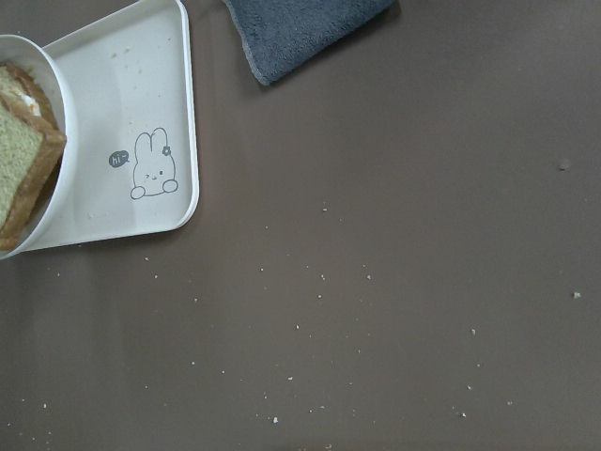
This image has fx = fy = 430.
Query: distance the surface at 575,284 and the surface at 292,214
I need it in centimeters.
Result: 19.4 centimeters
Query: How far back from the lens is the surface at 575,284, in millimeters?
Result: 254 millimeters
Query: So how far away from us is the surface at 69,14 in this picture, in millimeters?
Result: 482 millimeters
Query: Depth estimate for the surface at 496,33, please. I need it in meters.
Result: 0.280 meters
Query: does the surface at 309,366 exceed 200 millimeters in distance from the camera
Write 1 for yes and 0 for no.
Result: 1
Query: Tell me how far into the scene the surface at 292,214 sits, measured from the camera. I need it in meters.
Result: 0.342 meters
